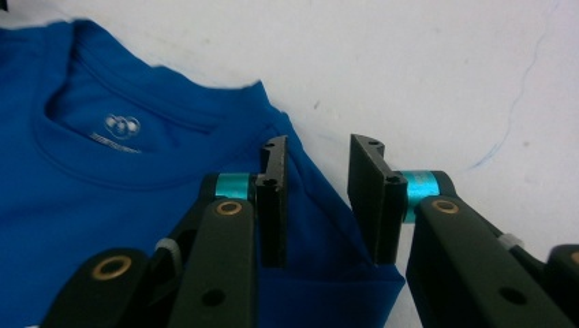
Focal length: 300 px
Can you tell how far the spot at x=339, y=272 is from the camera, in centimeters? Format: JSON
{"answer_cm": 9.2}
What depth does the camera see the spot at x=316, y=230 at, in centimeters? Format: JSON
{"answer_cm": 10.0}
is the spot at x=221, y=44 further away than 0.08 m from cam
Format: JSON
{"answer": true}
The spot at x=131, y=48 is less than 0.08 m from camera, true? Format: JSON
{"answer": false}
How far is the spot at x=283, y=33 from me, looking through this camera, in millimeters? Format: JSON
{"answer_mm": 160}
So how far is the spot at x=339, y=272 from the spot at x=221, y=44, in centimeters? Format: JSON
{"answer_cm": 13.2}
